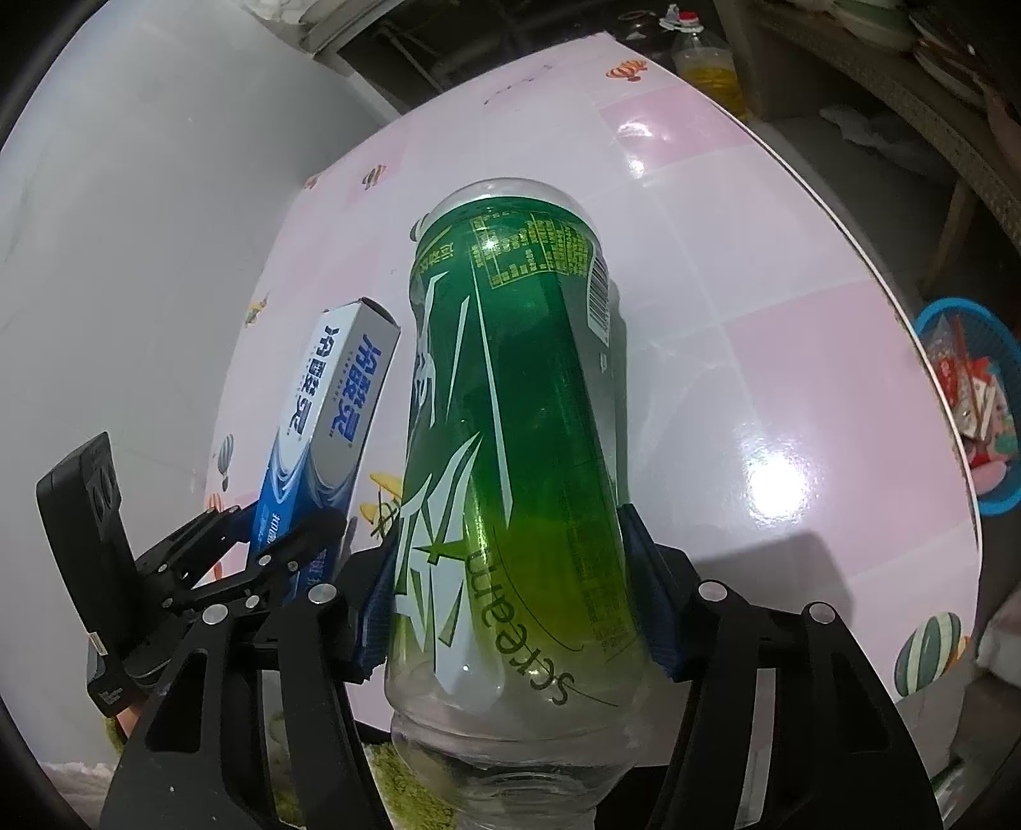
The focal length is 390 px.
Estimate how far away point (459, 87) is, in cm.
37.6
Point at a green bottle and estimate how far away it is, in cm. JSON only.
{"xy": [515, 666], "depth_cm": 6.6}
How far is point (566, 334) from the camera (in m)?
0.096
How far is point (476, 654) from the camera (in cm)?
6.8
